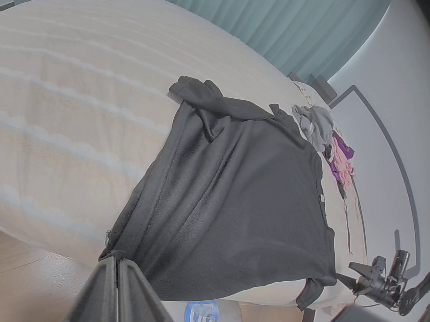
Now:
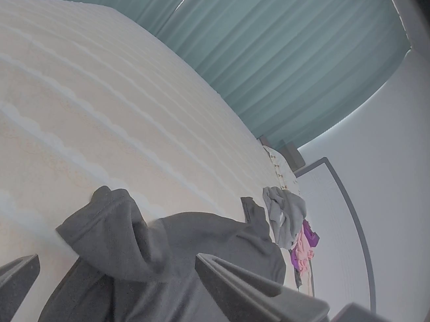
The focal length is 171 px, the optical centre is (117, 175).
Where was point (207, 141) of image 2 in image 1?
[233, 68]
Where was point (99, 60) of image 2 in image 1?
[144, 27]
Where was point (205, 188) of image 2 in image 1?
[238, 92]
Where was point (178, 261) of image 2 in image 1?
[230, 117]
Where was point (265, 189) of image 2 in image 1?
[294, 107]
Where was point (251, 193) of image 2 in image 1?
[277, 102]
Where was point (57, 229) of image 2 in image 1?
[167, 93]
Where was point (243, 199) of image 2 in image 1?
[270, 105]
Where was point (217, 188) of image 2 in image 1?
[246, 94]
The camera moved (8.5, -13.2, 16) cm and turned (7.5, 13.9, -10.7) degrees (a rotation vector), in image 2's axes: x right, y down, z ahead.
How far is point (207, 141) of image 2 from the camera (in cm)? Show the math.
In image 1: (233, 68)
Lens distortion: too large to triangulate
Estimated depth ~ 38.8 cm
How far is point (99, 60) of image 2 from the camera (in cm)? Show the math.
In image 1: (144, 27)
Lens distortion: too large to triangulate
Estimated depth ~ 30.3 cm
